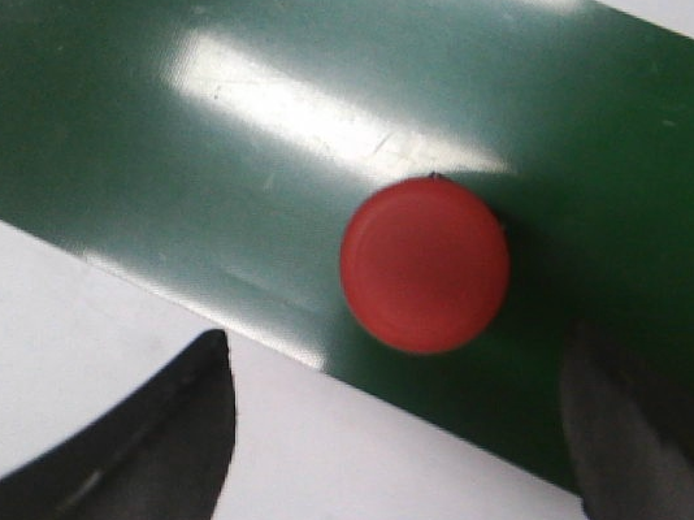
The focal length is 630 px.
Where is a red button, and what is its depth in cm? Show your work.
Location: (425, 260)
Edges: (424, 178), (424, 352)
Apparent span = 352 - 178 = 174 px
Real span ≈ 3.8 cm
Depth = focal length * real span / apparent span = 630 * 3.8 / 174 = 13.8 cm
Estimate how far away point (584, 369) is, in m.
0.103
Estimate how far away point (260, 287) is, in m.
0.216
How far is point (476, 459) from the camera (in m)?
0.280
